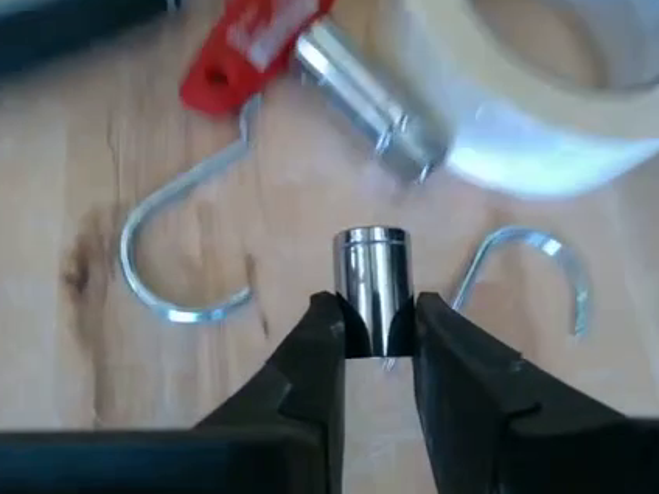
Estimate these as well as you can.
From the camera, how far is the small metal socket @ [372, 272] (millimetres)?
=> 100
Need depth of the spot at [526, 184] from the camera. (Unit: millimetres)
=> 168
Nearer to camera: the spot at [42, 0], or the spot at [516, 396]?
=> spot at [516, 396]
